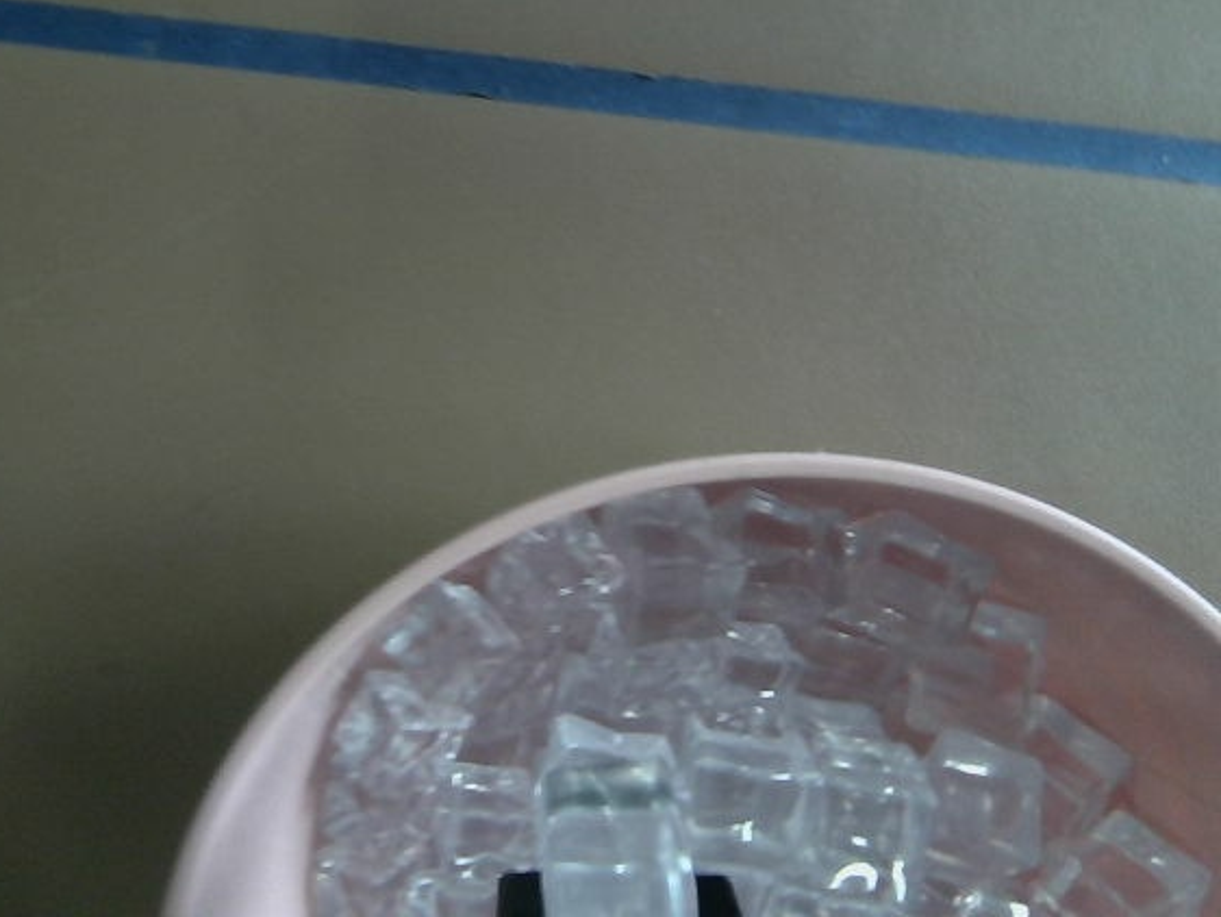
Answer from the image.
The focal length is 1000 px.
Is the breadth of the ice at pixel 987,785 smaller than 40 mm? yep
